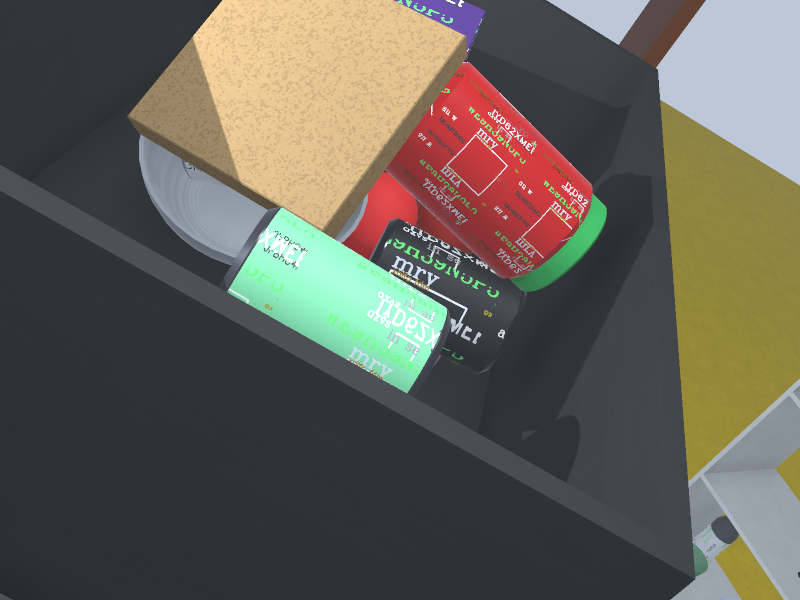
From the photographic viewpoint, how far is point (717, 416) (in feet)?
9.342

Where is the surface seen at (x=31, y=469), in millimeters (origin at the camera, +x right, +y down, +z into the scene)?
(-157, 72, 396)

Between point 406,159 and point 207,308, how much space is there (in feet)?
0.914

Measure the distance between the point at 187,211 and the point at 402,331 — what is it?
31.9 cm

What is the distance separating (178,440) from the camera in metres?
0.368

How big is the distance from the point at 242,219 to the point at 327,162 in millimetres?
253

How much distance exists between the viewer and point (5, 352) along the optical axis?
0.362 metres

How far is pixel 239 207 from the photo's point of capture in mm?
738

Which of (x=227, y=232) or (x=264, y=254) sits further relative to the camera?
(x=227, y=232)

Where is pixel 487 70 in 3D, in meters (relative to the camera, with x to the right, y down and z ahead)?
(0.081, -0.214, 0.866)

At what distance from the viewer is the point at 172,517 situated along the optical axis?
393mm

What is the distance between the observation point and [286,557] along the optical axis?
39.2 centimetres

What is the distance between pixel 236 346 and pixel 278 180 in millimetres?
178

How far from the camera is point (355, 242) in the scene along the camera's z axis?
75.6 centimetres

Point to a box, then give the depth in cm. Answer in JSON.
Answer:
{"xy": [301, 98], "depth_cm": 51.2}

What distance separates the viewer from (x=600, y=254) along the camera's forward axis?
65.2cm

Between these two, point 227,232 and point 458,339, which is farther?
point 227,232
